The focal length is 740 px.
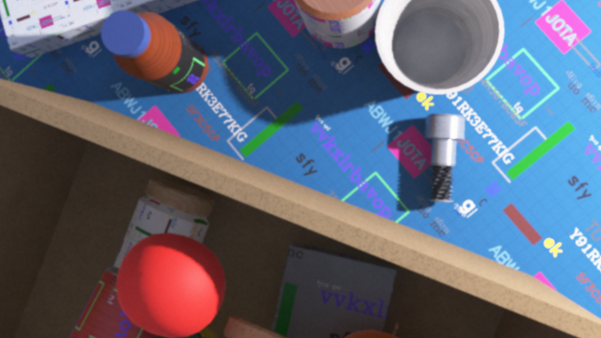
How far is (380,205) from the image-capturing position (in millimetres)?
622

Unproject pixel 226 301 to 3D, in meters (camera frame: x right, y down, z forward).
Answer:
(-0.063, 0.113, 0.631)

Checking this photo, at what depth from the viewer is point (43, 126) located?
0.548 metres

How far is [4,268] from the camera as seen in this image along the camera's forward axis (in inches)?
22.64

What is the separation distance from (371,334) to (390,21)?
237 millimetres

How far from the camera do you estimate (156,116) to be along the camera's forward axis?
2.104ft

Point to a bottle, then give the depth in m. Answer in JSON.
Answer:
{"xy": [155, 50], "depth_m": 0.512}

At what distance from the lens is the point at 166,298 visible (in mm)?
429

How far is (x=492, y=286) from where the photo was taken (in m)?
0.397

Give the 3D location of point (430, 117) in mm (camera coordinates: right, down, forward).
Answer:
(103, -41, 594)

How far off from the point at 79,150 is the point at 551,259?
40.4 cm

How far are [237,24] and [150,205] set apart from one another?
17.5 cm

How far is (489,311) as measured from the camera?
61.0 cm

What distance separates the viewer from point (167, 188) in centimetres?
57.8

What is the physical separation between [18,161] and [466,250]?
35.6 centimetres
